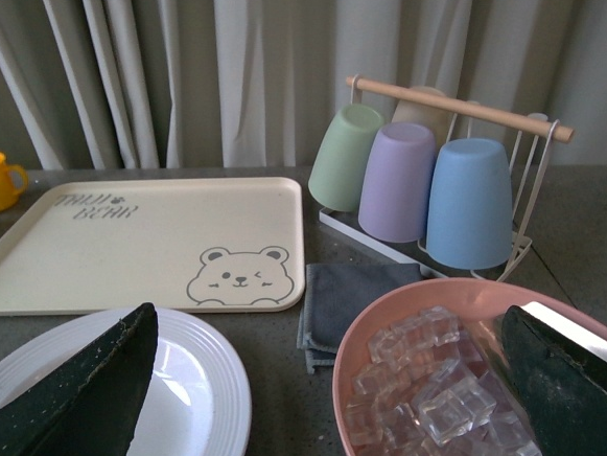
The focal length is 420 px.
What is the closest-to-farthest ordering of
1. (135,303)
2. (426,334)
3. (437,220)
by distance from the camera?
(426,334) → (437,220) → (135,303)

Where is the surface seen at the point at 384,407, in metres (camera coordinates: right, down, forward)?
(0.054, 0.119, 0.278)

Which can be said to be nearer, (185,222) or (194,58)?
(185,222)

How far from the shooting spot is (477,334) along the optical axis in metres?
0.32

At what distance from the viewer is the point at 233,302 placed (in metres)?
0.43

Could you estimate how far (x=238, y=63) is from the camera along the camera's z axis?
1.879 feet

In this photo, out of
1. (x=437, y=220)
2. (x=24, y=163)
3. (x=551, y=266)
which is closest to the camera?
(x=437, y=220)

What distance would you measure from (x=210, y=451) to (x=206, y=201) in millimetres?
376

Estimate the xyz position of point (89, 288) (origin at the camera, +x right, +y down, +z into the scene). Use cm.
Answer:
(-23.5, 6.6, 45.0)

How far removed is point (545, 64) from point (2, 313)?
0.78 meters

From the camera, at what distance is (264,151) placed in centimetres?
67.1

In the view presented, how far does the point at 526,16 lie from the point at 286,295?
482 millimetres

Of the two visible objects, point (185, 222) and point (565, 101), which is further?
point (565, 101)

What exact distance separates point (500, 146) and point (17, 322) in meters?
0.49

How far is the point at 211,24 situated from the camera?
22.63 inches

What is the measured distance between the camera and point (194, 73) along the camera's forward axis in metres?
0.61

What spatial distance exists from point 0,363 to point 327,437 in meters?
0.27

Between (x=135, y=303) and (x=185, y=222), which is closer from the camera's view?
(x=135, y=303)

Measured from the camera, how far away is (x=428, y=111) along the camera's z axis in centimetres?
46.6

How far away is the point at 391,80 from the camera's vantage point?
58.7 cm

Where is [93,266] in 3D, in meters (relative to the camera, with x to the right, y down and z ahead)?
(-0.246, 0.045, 0.481)

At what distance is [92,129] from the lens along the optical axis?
64.2 cm

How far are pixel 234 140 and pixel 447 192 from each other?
38.7cm
